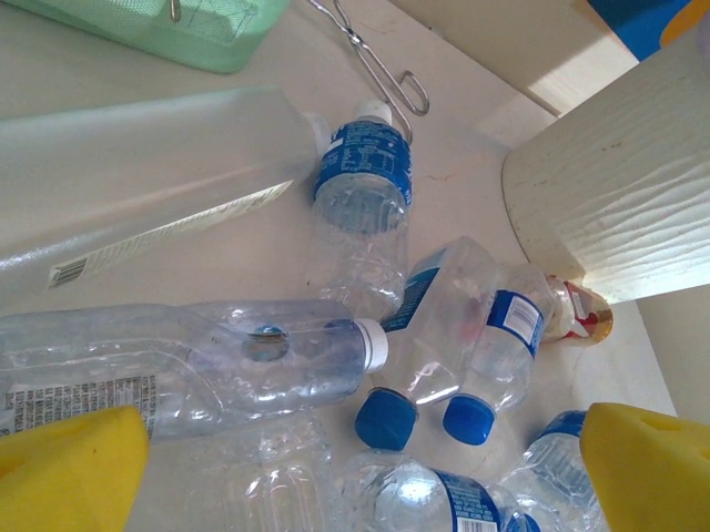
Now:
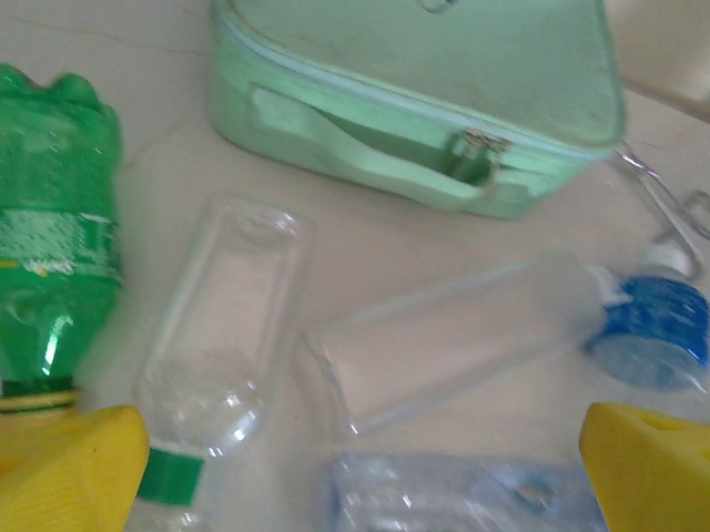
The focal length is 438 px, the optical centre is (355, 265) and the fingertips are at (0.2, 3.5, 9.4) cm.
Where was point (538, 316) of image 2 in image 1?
[245, 150]
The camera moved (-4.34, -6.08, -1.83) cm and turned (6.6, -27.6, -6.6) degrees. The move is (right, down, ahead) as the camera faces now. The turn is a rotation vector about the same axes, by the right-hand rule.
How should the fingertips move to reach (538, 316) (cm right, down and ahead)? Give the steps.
In image 1: (245, 150)
Lens distortion: small
With the camera's turn undone = (245, 150) rotated by (-6.6, 27.6, 6.6) degrees = (471, 204)
Shift in y = 204 - 316 = -112 px
Pixels from centre = 204 - 265 = -61 px
Depth = (focal length · move down - pixels from centre · move ahead) / shift = (438 · (-6.08) - (-61) · (-1.83)) / (-112) = (-2663.04 - 111.63) / (-112) = -2774.67 / (-112) = 24.8 cm
Right of the camera = (x - centre x) · depth / focal length = (538 - 355) · 24.8 / 438 = 10.4 cm
Down from the camera = (y - centre y) · depth / focal length = (316 - 265) · 24.8 / 438 = 2.9 cm
From the fingertips = (right, down, depth) - fingertips = (10.4, 2.9, 24.8) - (0.2, 3.5, 9.4) = (10.2, -0.6, 15.4) cm
Between the fingers? no
